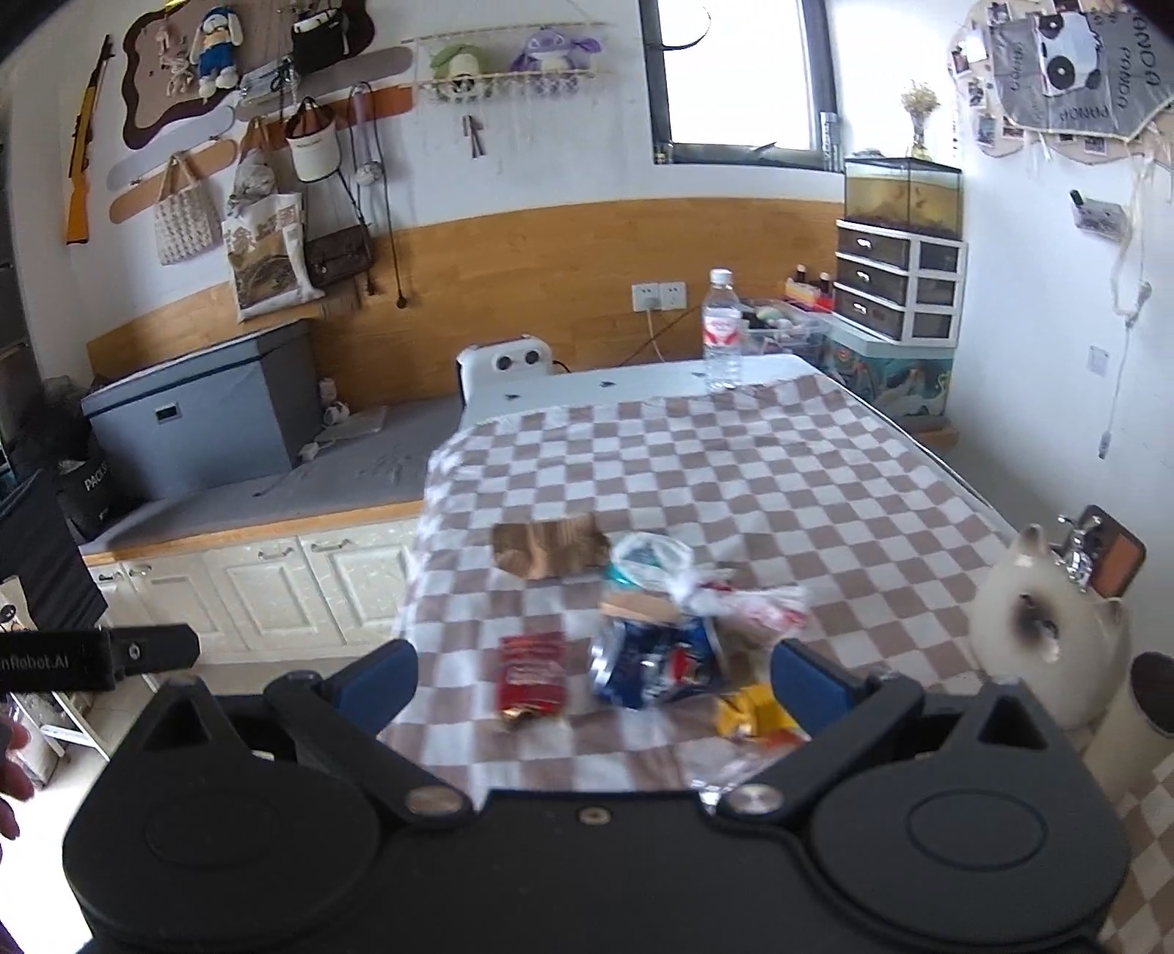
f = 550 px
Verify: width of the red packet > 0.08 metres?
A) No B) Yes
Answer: A
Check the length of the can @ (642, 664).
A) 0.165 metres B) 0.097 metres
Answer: B
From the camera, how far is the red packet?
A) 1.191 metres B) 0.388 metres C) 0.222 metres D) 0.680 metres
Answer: B
